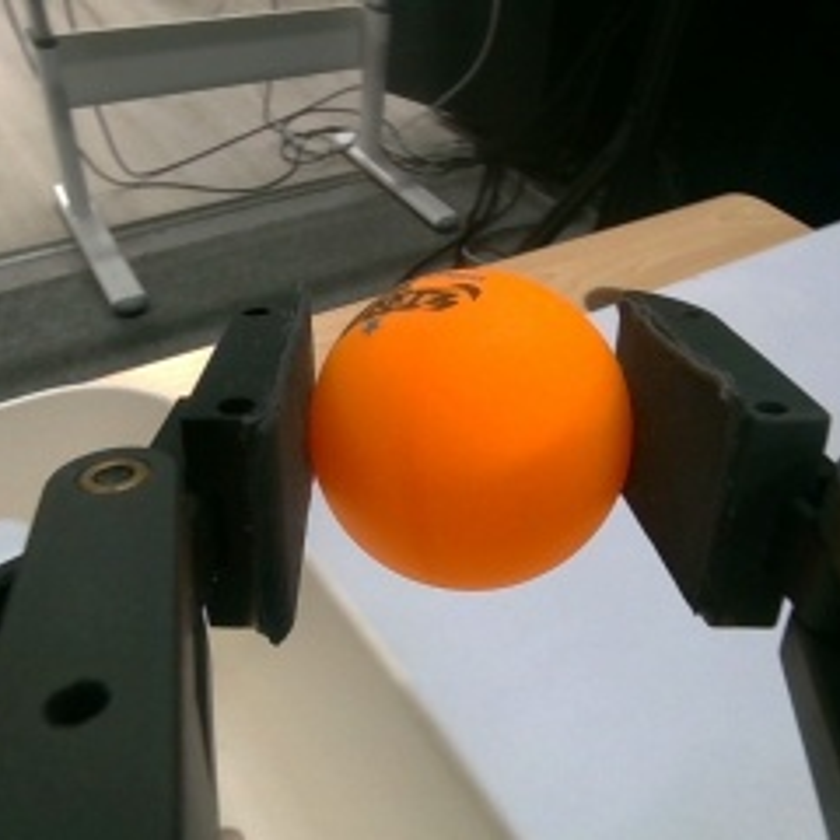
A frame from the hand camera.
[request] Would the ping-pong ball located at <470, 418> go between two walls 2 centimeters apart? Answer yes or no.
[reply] no
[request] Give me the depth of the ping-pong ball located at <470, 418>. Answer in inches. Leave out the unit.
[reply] 3.8
